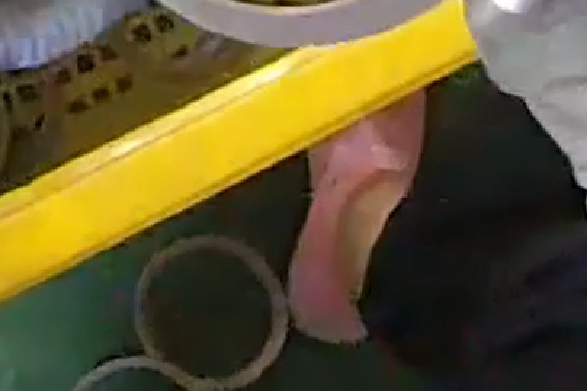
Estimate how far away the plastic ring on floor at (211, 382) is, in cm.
80.9
